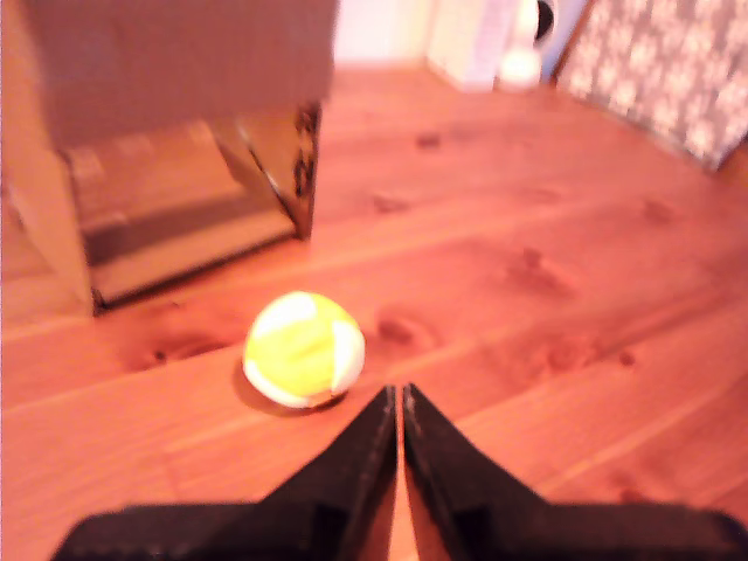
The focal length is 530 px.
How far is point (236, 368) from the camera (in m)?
0.288
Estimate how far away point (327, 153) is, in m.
0.494
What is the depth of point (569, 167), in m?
0.554
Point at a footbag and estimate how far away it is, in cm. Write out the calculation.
Pixel: (304, 348)
Edges: (253, 321), (355, 382)
Size in the image = √((355 - 253)² + (382 - 321)²) = 119 px
Real size ≈ 5.9 cm
Distance = focal length × real size / size in the image = 530 × 5.9 / 119 = 26.3 cm
